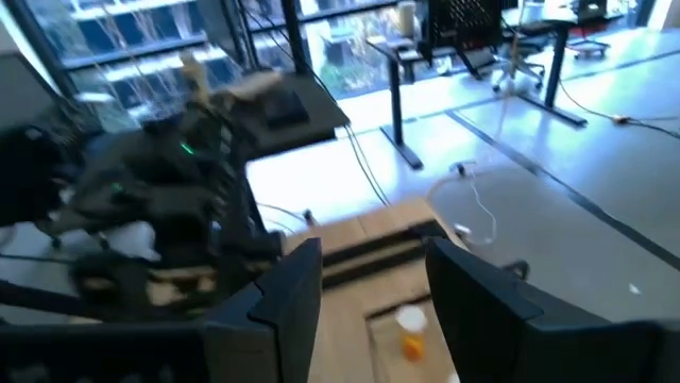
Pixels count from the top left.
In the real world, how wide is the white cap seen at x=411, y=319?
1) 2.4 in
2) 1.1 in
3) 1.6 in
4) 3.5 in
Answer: 2)
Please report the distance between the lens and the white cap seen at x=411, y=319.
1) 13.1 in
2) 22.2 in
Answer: 1)
